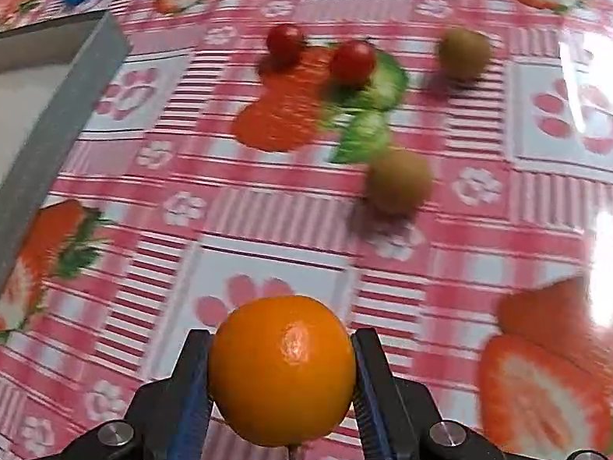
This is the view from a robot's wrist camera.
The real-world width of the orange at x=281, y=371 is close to 34 millimeters.
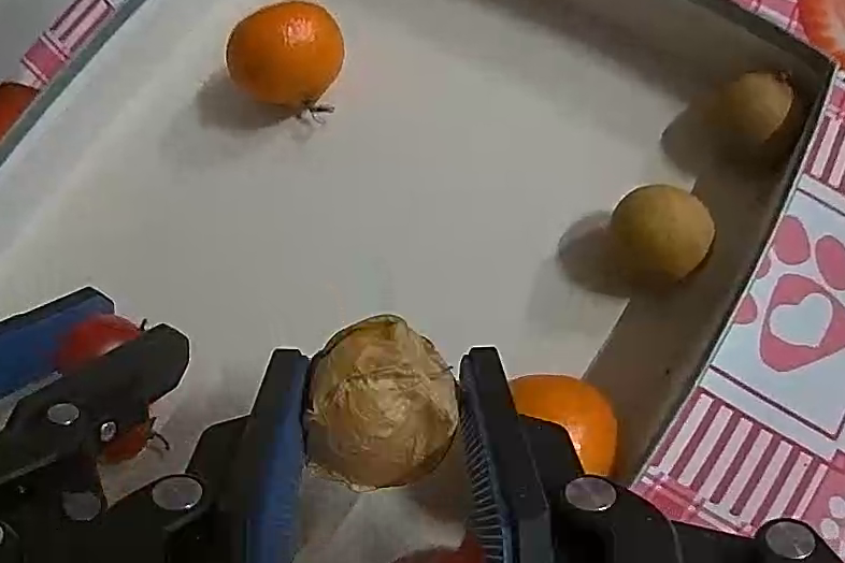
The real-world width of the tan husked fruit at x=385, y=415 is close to 24 millimeters.
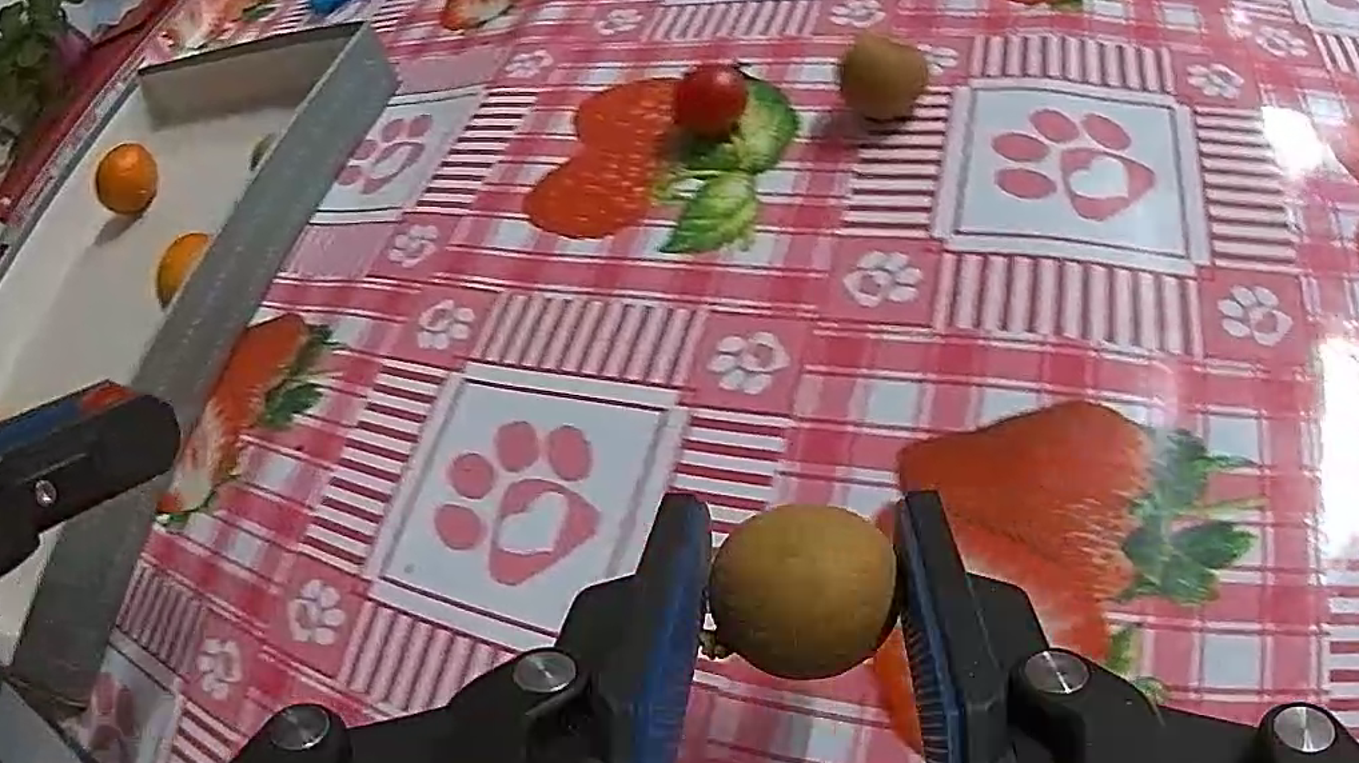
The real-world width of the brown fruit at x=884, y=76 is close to 26 millimeters.
